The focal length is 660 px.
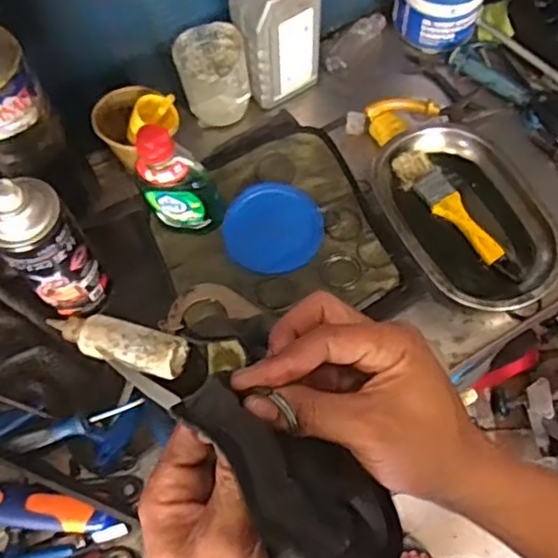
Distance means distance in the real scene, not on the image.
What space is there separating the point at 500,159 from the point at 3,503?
1.857ft

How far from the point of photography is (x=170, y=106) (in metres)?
0.65

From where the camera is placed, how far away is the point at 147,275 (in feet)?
2.24

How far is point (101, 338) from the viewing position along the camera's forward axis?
0.62 meters

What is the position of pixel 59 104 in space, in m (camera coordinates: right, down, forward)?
(-0.209, -0.167, 0.658)

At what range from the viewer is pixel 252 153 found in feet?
2.39

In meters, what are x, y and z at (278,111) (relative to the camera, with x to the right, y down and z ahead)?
(0.001, -0.191, 0.760)

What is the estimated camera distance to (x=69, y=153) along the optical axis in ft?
2.12

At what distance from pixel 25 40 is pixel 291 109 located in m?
0.29

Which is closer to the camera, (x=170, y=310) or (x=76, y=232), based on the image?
(x=76, y=232)

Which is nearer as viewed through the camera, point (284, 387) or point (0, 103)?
point (284, 387)

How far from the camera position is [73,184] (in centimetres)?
66.5

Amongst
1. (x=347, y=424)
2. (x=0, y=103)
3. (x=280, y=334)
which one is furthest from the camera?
(x=0, y=103)

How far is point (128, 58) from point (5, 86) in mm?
187

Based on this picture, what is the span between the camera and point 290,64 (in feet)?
2.36

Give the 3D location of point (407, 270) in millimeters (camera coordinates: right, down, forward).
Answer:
(130, -9, 661)

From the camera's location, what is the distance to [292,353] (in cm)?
32.6

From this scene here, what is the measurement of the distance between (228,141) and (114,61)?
0.14 meters

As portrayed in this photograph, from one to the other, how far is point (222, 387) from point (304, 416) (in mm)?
42

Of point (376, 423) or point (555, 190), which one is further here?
point (555, 190)

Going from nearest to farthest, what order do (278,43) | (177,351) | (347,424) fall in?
(347,424) < (177,351) < (278,43)

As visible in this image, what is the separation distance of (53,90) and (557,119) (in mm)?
521

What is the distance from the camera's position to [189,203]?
64.1 cm
